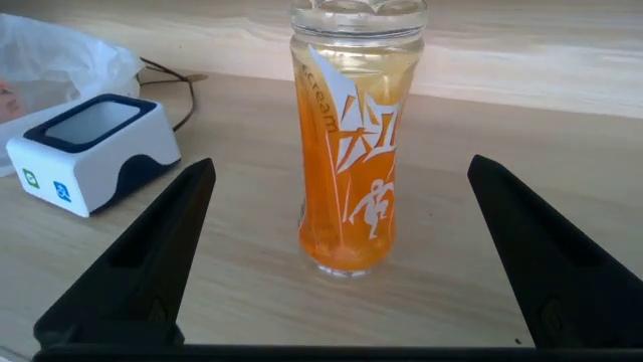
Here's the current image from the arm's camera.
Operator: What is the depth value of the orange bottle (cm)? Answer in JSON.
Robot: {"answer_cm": 17.7}
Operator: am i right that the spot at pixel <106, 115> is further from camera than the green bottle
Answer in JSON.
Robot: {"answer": null}
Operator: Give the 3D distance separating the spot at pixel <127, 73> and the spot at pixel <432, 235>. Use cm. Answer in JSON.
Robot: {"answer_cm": 44.4}
